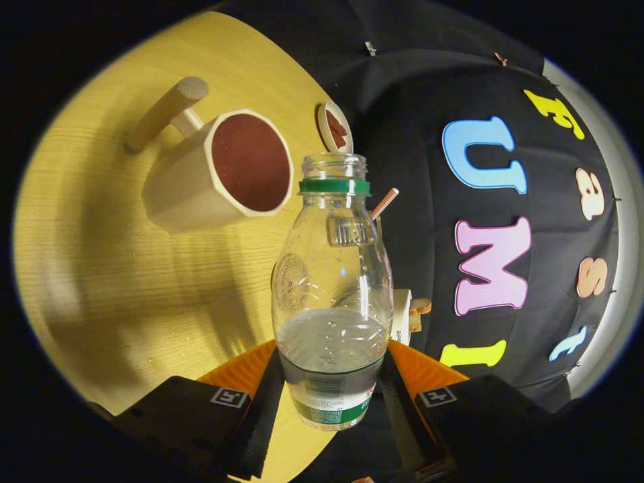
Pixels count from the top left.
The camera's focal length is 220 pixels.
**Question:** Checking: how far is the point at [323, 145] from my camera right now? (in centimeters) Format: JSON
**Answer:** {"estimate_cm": 47.4}

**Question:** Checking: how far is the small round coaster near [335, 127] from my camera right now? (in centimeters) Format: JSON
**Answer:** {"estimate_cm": 51.9}

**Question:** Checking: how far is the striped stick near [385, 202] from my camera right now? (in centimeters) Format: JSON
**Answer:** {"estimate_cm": 35.9}

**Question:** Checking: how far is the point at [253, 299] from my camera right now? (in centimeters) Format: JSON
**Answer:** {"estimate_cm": 23.9}

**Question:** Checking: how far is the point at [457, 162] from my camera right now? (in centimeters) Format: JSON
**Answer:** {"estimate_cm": 55.9}

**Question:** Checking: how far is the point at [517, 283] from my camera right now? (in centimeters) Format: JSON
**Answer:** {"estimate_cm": 50.4}

